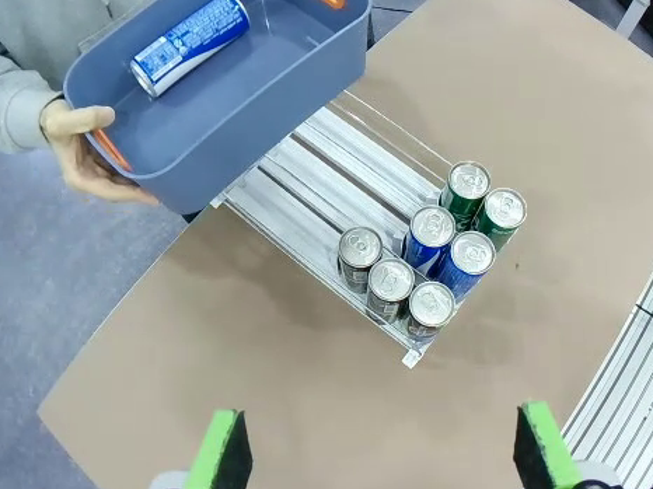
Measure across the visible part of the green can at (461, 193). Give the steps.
Physical span: about 4.5 cm
Endpoints: (447, 186), (481, 203)
Span in pixels = sqrt((481 - 447)^2 + (203 - 186)^2) = 38 px
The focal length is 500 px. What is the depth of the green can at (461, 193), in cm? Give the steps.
Depth = focal length * physical span / span in pixels = 500 * 4.5 / 38 = 59.2 cm
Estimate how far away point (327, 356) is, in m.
0.655
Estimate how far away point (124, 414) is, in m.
0.610
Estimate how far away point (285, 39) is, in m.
0.560
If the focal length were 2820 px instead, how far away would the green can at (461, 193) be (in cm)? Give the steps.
Depth = focal length * physical span / span in pixels = 2820 * 4.5 / 38 = 333.9 cm
